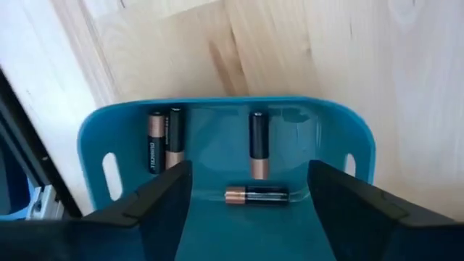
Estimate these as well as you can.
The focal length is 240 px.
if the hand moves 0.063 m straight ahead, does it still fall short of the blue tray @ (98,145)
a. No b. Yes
a
